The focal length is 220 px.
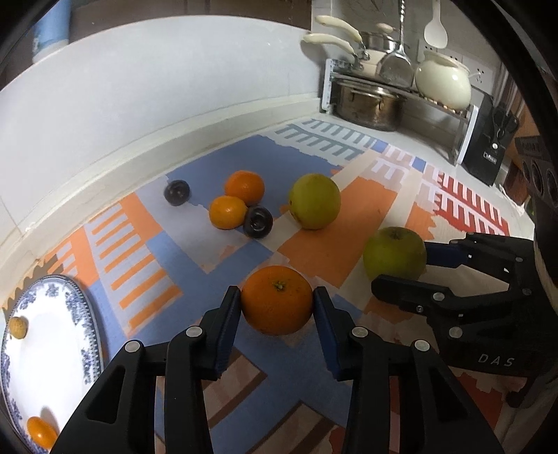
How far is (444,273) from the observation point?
16.4 centimetres

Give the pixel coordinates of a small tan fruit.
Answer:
[17,327]

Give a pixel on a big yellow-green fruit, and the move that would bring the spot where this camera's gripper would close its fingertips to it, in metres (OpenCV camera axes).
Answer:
(315, 202), offset (0.032, -0.064, 0.044)

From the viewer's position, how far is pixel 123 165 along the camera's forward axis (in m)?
0.23

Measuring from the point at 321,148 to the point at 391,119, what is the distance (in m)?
0.28

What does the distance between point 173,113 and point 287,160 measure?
0.19 m

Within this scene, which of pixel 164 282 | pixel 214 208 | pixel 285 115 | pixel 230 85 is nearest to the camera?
pixel 164 282

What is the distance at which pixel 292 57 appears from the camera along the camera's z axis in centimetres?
35.7

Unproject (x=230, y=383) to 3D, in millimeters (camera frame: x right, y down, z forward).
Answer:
(-29, 90, 108)

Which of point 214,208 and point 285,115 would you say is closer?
point 214,208

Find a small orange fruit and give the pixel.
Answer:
(41, 433)

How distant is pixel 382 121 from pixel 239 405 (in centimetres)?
59.4

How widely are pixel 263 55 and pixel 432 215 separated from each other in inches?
16.08

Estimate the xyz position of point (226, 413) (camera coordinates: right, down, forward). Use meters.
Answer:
(-0.030, 0.105, 0.094)

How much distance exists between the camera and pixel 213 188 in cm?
24.6

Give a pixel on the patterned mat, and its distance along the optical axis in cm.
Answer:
(146, 251), 17.7 cm

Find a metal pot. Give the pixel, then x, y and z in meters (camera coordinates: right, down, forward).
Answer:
(370, 105), at (0.228, -0.320, 0.414)

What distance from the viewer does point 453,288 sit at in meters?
0.15

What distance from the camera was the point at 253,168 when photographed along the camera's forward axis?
27.8cm

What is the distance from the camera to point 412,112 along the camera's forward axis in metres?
0.50

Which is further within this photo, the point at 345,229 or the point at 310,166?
the point at 310,166

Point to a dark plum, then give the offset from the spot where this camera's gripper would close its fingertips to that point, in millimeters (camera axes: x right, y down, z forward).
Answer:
[258,221], offset (-15, -48, 49)

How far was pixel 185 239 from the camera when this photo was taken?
7.46 inches
